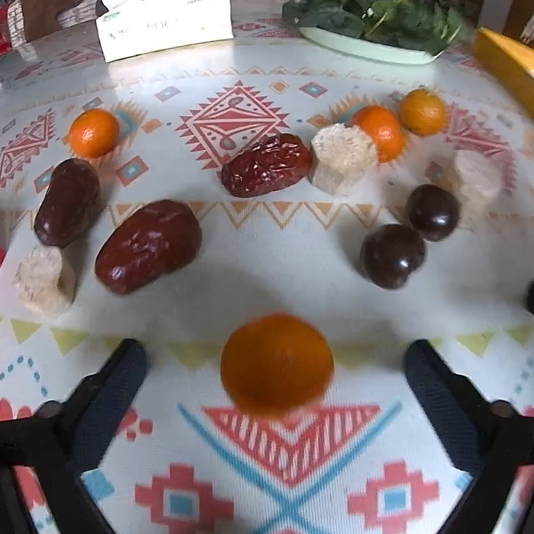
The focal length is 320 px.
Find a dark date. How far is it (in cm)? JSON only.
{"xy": [278, 161], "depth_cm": 13.7}
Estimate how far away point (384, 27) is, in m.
0.224
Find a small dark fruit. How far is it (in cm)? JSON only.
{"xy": [432, 207], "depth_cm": 12.6}
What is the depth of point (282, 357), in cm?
8.4
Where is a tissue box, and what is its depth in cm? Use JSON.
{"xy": [168, 18], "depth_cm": 22.6}
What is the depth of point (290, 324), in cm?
9.2
